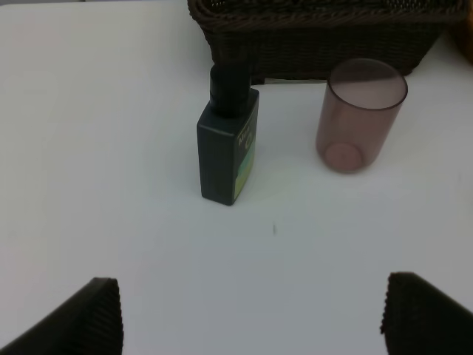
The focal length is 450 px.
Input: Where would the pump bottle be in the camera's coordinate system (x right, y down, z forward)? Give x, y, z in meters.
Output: -0.009, -0.023, 0.354
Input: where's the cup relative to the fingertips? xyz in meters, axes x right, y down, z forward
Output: 0.097, -0.084, 0.254
